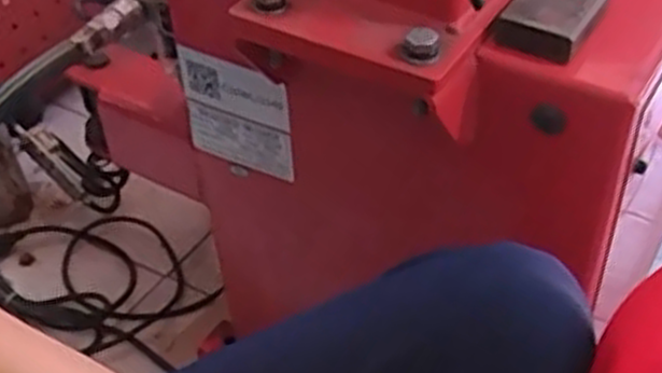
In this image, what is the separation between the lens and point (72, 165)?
4.029ft

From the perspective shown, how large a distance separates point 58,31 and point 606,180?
3.293 feet

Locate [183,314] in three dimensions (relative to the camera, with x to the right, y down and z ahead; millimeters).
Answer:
(-179, 158, 1071)

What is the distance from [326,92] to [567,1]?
17.3 cm

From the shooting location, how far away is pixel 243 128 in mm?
697

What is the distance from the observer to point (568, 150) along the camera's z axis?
0.511 m

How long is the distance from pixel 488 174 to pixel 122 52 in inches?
16.78

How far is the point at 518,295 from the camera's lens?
409mm

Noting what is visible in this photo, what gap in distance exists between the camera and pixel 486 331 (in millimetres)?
416

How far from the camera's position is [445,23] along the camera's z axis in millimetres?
519

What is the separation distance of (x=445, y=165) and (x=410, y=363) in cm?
17.0

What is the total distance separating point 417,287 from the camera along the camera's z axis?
16.92 inches

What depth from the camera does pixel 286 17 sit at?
548mm

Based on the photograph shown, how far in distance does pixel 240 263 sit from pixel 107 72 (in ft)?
0.711

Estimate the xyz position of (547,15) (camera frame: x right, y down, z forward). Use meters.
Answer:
(0.129, -0.101, 0.504)

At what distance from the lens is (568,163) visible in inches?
20.28

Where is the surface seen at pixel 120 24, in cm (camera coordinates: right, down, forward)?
(-15.6, -12.1, 66.4)

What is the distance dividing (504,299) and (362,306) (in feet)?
0.243
